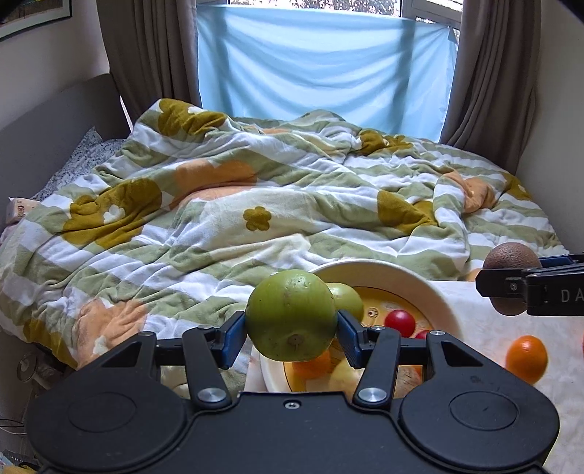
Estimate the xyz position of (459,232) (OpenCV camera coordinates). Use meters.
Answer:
(0.383, -0.053, 0.536)

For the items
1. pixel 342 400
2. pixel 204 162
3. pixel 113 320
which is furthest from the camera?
pixel 204 162

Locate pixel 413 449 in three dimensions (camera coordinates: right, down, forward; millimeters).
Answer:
(26, 41, 42)

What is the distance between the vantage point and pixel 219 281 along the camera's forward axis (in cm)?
54.3

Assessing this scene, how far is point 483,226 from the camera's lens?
67.5cm

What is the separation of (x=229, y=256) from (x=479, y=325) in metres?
0.487

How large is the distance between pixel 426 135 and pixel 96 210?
1538mm

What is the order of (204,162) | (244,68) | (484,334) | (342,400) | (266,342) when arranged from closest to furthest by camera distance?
1. (342,400)
2. (266,342)
3. (484,334)
4. (204,162)
5. (244,68)

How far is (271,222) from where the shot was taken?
615 millimetres

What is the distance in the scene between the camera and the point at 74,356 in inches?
16.86

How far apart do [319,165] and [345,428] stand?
0.784 meters

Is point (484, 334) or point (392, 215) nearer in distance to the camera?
point (484, 334)

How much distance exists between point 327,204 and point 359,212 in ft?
0.256

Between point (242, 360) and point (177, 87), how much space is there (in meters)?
1.229

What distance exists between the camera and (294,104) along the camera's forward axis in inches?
48.33

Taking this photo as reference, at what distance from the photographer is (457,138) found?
1.091 m

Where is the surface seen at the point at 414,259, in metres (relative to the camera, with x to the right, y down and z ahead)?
(0.245, 0.008, 0.507)

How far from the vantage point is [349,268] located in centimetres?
28.1

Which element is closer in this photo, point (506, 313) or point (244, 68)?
point (506, 313)

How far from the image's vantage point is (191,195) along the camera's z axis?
685 mm

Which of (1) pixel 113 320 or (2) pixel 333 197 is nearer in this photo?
(1) pixel 113 320

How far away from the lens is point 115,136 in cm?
103.0

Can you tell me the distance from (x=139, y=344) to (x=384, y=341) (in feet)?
0.303
